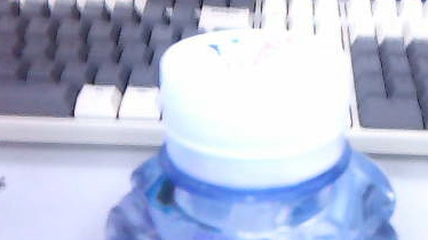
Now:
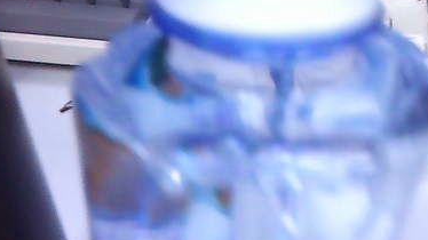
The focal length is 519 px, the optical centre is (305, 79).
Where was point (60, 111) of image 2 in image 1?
out of view
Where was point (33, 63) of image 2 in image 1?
out of view
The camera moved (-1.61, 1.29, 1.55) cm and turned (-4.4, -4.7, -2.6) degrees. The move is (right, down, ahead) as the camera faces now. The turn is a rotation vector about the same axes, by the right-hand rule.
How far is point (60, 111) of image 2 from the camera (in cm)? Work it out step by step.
In image 1: out of view, so can't triangulate
Depth ≈ 28.5 cm
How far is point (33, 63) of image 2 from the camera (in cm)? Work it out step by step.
In image 1: out of view, so can't triangulate
Depth ≈ 31.3 cm
